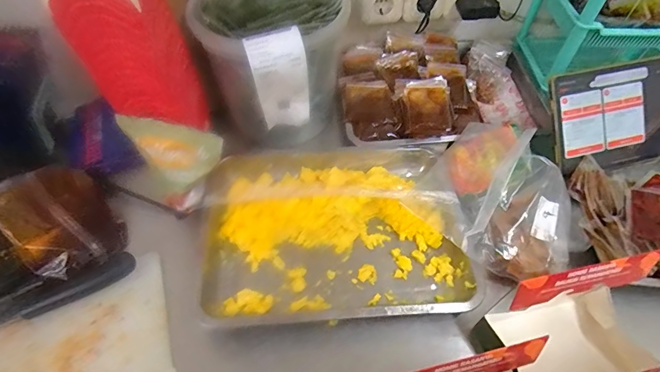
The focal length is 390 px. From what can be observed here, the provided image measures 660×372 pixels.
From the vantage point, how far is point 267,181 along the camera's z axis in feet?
2.179

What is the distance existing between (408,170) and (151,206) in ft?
1.484

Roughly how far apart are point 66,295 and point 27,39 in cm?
45.0

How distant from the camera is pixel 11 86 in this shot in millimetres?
670

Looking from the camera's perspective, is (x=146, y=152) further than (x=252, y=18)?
No

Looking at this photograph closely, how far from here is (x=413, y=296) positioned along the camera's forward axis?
0.565 meters

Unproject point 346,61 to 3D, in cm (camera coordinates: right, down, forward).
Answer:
(3.5, -25.4, 78.7)

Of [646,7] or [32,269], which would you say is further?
[646,7]

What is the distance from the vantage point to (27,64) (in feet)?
2.219

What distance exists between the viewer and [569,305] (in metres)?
0.560

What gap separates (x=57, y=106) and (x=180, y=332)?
56.0 cm

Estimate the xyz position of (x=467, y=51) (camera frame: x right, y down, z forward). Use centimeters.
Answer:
(30.7, -29.9, 86.2)

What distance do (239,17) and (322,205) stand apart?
33.2cm

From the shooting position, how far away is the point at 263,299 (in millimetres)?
551

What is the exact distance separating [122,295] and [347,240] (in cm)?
33.9

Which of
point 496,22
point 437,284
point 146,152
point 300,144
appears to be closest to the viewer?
point 146,152

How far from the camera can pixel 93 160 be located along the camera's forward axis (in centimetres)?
71.8

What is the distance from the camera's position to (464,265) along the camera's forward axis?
564 millimetres

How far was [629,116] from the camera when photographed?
25.57 inches

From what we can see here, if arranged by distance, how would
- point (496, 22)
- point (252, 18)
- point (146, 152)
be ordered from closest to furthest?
point (146, 152), point (252, 18), point (496, 22)

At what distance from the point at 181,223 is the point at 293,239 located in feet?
0.612

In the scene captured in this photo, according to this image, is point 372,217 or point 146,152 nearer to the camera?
point 146,152

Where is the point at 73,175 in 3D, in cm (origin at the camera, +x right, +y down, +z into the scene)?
(-39.9, -1.6, 60.2)
